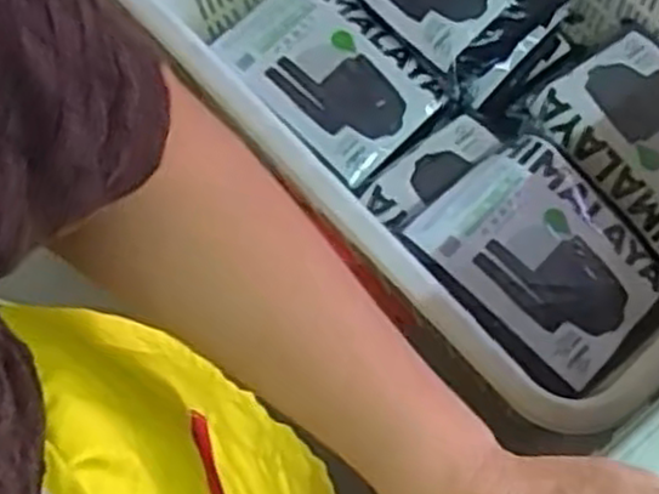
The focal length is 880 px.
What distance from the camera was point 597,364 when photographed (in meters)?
0.991

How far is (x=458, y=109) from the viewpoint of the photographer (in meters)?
1.195

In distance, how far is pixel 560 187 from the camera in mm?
1045

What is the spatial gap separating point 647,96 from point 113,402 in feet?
3.026

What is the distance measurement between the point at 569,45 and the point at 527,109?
23.2cm

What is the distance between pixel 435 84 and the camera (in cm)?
119.9

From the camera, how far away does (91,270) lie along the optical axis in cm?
36.6

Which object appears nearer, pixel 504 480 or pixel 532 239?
pixel 504 480

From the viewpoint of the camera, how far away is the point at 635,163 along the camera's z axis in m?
1.068

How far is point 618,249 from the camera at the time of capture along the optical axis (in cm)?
103.3

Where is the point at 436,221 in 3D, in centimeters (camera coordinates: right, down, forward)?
(12.9, -3.0, 104.1)

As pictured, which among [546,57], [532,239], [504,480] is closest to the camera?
[504,480]

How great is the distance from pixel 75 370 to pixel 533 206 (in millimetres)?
762

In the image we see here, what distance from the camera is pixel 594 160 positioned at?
1084 millimetres

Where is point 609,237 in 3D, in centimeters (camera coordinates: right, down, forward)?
(34.4, -1.3, 103.8)

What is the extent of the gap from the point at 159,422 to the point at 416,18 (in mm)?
931

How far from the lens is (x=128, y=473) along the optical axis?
345mm

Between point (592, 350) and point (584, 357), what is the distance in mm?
14

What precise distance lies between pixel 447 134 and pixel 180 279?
2.788 feet

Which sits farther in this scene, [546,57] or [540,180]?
[546,57]

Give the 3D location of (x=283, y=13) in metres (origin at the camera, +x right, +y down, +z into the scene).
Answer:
(-0.055, -0.315, 1.253)

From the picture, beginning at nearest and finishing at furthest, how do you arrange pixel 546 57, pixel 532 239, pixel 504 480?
1. pixel 504 480
2. pixel 532 239
3. pixel 546 57
